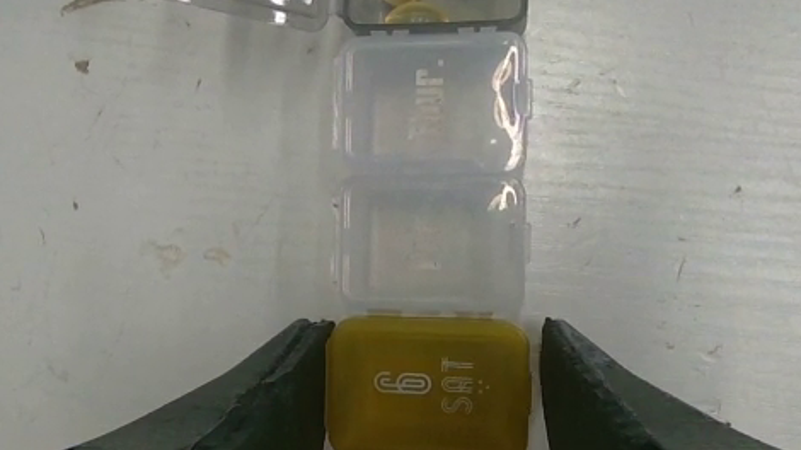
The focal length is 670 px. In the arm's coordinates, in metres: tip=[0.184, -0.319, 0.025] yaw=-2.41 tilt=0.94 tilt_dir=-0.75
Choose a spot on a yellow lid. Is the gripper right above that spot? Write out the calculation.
Yellow lid: pixel (420, 386)
Where the gripper would land: (434, 336)
Offset right in the picture: about 0.000 m
Offset up in the picture: about -0.008 m
Picture right, in the arm's axes = (cos(yaw), sin(yaw)) = (cos(-2.41), sin(-2.41)) = (-0.744, -0.668)
Picture up, in the arm's axes = (-sin(yaw), cos(yaw)) = (0.668, -0.744)
Move = offset right * picture right + offset up * picture up = 0.000 * (-0.744, -0.668) + (-0.008) * (0.668, -0.744) = (-0.005, 0.006) m
New position = tip + move = (0.184, -0.319) + (-0.005, 0.006) = (0.179, -0.313) m
Length of the move = sqrt((-0.005)^2 + 0.006^2) = 0.008 m
Lined up (within 0.02 m)? 0.008 < 0.02, so yes
